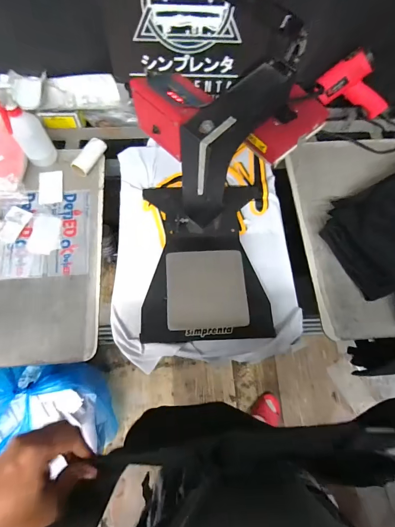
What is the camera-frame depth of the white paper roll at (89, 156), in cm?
76.8
